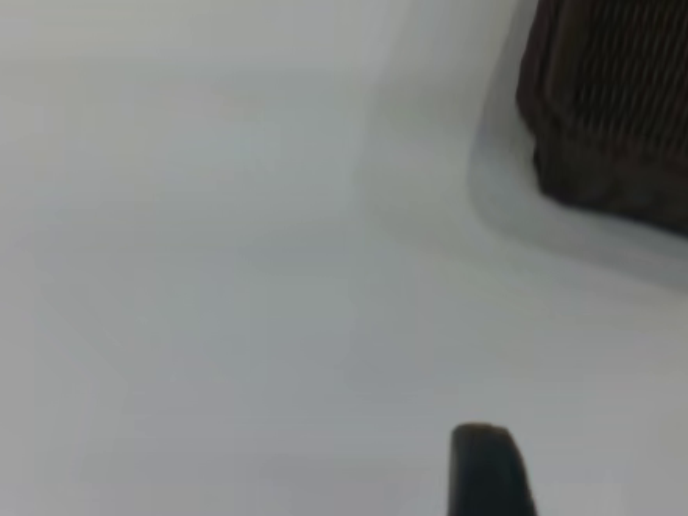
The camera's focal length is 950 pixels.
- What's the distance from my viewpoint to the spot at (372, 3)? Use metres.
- 0.599 metres, roughly.
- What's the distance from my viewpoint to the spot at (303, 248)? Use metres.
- 0.535 metres, roughly.
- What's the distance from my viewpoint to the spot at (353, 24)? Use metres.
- 0.593 metres, roughly.
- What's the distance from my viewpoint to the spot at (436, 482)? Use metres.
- 0.486 metres, roughly.
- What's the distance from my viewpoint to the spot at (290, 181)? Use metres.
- 0.550 metres, roughly.
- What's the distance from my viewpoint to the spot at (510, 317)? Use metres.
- 0.522 metres, roughly.
